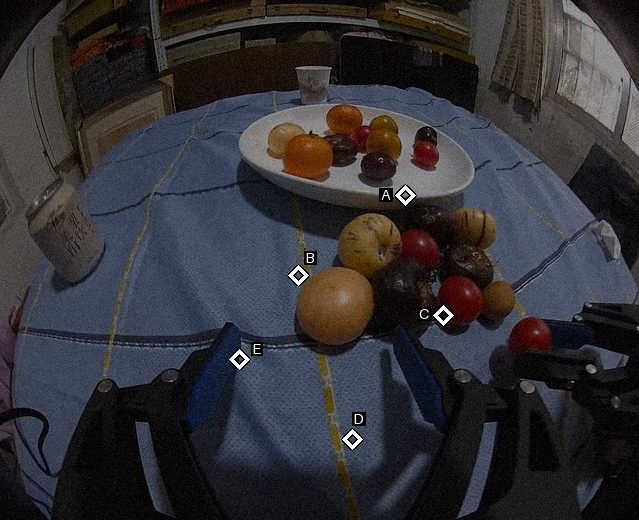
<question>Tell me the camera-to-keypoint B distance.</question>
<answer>163 mm</answer>
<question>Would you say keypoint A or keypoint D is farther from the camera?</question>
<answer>Keypoint A</answer>
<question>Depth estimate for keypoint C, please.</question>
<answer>132 mm</answer>
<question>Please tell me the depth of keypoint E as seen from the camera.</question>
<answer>116 mm</answer>
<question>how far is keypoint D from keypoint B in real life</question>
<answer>107 mm</answer>
